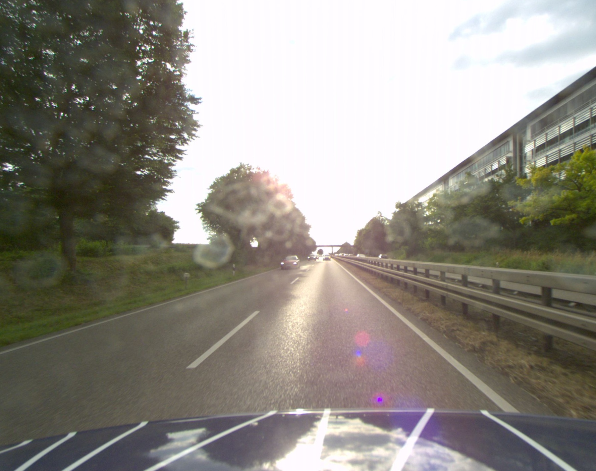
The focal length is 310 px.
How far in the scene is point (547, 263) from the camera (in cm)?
2031

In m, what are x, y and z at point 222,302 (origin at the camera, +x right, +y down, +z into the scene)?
(-2.61, 2.41, 11.02)

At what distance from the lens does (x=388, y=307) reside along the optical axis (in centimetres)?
863

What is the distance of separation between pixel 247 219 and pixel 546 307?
113 feet

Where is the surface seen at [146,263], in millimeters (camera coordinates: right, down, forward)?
(-9253, 1799, 19914)

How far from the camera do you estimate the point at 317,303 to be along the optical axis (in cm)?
1005

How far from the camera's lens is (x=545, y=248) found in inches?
1130

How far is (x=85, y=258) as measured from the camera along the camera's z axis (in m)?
16.9

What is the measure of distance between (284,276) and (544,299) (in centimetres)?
1945

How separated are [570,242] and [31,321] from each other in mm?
35747

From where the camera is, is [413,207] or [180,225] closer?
[180,225]

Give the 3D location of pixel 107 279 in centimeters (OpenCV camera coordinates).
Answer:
(-876, 212, 1510)

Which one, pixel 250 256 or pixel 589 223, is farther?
pixel 250 256

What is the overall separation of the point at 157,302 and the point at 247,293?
3446mm

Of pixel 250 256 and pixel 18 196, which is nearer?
pixel 18 196

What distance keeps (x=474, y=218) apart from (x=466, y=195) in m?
9.26

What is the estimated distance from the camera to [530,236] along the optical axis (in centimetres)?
3359

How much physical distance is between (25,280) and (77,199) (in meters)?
3.53

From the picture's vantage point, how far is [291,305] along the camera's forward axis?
9.77m

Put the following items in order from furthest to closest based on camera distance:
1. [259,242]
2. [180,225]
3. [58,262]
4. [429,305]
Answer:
[259,242] > [180,225] > [58,262] > [429,305]

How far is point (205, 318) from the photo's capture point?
8.43 meters

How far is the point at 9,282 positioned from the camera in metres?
11.4

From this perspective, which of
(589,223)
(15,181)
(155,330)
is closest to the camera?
(155,330)
